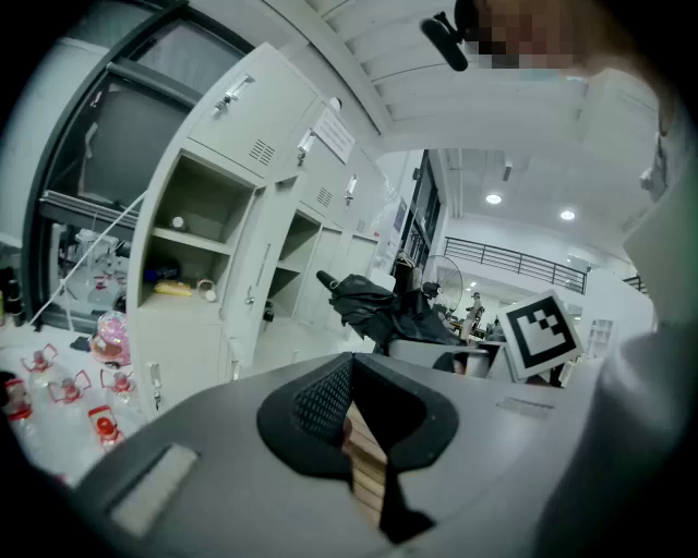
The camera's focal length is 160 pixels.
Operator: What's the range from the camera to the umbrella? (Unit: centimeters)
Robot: 22.9 cm
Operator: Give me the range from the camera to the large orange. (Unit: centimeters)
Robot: No large orange visible
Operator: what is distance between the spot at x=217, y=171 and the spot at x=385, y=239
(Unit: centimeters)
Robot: 181.4 cm
